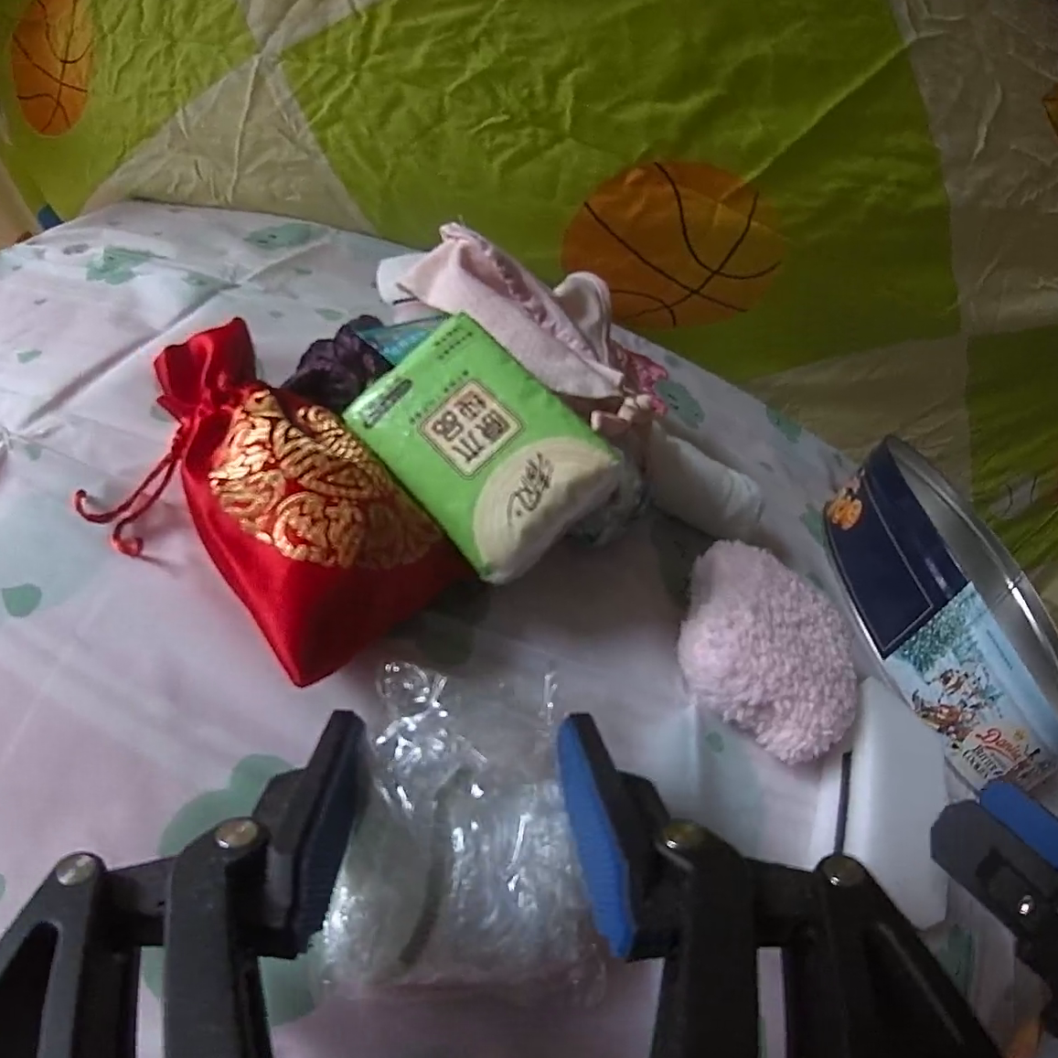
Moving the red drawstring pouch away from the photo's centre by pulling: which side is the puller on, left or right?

left

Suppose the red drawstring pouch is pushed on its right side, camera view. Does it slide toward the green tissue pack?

no

